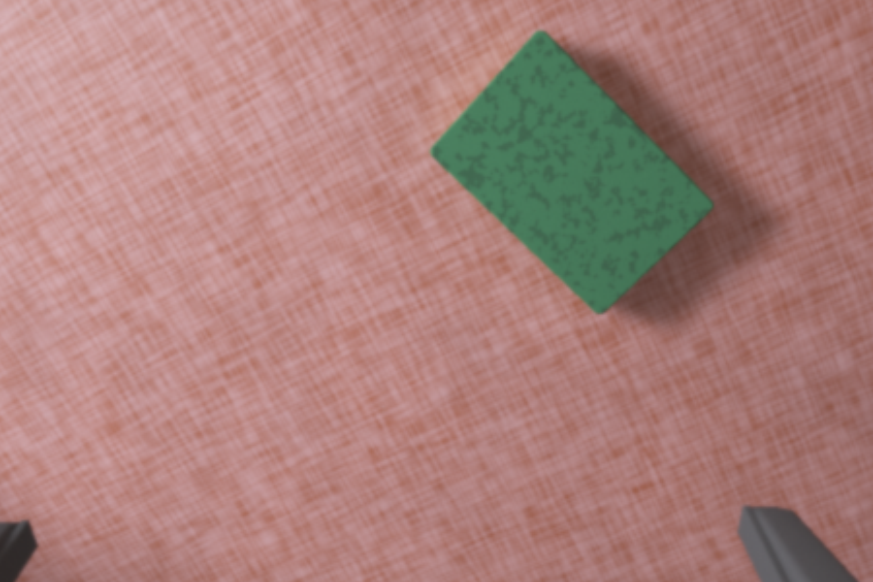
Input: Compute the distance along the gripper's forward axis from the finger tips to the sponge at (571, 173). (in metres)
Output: About 0.242 m along the axis.
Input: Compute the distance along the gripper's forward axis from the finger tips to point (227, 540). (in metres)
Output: About 0.234 m along the axis.
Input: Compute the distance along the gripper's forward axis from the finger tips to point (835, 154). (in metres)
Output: About 0.261 m along the axis.
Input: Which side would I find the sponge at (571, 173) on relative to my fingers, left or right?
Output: That's right.
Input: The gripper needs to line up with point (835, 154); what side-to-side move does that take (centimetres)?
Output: Something like 18.1 cm to the right.
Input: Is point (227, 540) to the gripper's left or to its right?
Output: Left, no doubt.
